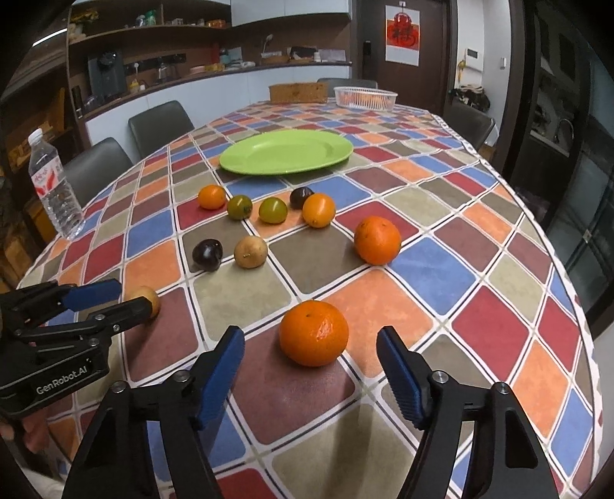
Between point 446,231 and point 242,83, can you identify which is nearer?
point 446,231

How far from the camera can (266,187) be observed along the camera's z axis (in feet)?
0.952

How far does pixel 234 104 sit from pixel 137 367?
1.992 metres

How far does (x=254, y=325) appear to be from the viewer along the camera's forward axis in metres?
0.158

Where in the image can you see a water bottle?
(55, 188)

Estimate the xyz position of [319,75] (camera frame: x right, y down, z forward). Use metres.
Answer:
(0.070, -1.551, 1.491)

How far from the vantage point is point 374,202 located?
0.261 meters

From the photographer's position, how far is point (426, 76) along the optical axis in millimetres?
1544

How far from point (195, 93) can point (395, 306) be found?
5.382ft

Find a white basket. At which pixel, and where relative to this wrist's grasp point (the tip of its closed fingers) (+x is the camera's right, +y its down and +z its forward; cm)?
(365,98), offset (20.2, -65.8, 58.0)

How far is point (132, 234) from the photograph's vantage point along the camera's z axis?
241mm

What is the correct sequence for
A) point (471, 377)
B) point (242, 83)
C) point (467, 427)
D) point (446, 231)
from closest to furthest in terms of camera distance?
point (467, 427)
point (471, 377)
point (446, 231)
point (242, 83)

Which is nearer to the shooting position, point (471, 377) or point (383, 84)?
point (471, 377)

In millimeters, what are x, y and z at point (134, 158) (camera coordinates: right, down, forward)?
(-849, -510, 821)

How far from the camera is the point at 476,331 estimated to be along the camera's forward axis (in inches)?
5.66

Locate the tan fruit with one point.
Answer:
(149, 295)

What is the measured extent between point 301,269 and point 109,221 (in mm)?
338

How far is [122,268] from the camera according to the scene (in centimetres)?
20.0

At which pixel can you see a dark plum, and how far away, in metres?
(207,254), 0.183 metres

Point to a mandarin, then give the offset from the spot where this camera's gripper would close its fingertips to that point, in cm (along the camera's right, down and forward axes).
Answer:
(314, 332), offset (0.1, -0.1, -0.9)

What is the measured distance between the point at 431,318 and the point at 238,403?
5.64 inches

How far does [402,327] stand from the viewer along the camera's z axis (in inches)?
6.01
